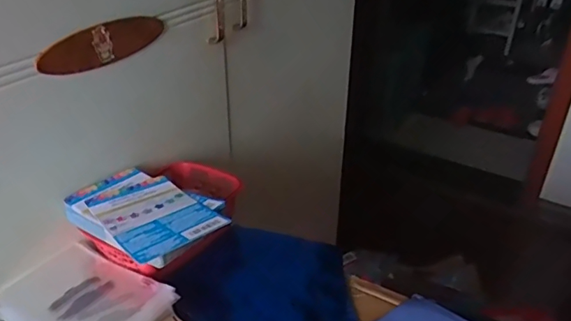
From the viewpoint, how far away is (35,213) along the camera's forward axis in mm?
642

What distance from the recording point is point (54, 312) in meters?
0.573

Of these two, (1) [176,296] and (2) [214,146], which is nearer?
(1) [176,296]

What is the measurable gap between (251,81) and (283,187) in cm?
31.6

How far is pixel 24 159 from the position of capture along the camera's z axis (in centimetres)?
63.2

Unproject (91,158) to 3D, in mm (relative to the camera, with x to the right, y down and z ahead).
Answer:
(-271, -4, 696)

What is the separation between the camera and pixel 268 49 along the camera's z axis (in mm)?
1118

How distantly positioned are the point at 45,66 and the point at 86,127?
0.129 m

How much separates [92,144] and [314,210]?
0.798m

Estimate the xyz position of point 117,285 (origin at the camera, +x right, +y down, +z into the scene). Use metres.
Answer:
(-0.213, 0.158, 0.623)

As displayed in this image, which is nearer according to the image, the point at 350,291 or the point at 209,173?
the point at 350,291

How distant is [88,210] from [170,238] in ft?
0.474

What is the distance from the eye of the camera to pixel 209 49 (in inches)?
32.62

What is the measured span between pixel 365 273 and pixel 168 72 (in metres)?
0.715

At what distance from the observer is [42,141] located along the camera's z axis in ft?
2.124

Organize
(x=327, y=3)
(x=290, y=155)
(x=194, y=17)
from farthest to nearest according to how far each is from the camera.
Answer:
(x=290, y=155) → (x=327, y=3) → (x=194, y=17)

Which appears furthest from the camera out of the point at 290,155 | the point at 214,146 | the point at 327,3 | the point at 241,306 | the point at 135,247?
the point at 290,155

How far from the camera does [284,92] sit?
1200 mm

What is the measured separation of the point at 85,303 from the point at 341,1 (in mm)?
862

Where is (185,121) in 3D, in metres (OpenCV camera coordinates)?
(-0.166, -0.065, 0.837)

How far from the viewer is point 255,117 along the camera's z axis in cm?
121.7

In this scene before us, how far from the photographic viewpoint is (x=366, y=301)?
64.5cm

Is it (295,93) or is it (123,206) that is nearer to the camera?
(123,206)
